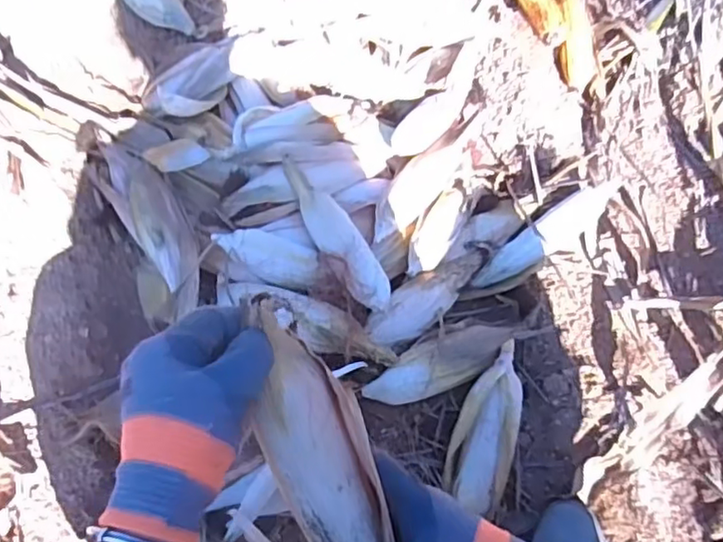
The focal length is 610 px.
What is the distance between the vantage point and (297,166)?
84.2 centimetres

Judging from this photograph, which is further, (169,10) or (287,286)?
(169,10)

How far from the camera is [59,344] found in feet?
2.387

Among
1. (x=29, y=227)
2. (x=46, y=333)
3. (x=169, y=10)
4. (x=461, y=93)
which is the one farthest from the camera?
(x=169, y=10)

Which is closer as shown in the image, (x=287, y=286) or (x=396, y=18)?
(x=287, y=286)

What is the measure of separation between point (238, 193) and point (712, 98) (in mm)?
716

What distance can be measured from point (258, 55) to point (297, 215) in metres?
0.307

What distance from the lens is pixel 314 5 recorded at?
102.9cm

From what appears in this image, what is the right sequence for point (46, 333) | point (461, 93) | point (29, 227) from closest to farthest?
point (46, 333) → point (29, 227) → point (461, 93)

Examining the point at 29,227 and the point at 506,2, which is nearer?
the point at 29,227

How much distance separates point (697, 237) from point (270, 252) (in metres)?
0.603

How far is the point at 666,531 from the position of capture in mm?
743

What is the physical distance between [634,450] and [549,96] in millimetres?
533

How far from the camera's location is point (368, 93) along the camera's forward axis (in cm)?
97.5

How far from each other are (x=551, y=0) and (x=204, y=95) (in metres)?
0.563

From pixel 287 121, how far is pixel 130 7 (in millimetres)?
405

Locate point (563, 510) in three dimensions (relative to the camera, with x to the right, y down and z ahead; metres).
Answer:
(0.240, 0.291, 0.739)

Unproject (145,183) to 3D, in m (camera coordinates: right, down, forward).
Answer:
(-0.286, -0.114, 0.802)

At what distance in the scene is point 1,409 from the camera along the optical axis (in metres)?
0.711

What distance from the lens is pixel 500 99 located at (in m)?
0.973

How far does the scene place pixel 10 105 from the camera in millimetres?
882

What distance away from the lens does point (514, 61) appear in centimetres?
100.0

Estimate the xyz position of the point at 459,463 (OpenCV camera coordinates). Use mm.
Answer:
(119, 240, 755)
